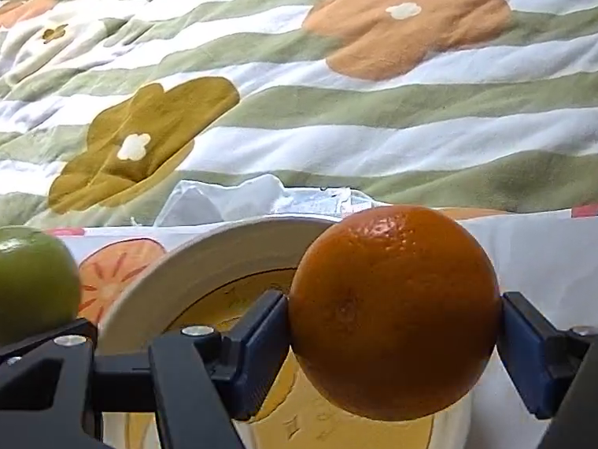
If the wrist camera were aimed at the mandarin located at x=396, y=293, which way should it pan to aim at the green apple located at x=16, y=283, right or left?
left
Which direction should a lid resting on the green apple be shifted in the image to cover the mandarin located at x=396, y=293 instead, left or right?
right
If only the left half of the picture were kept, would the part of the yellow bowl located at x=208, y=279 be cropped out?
no
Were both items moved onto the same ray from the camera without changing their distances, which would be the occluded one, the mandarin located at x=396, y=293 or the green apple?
the green apple
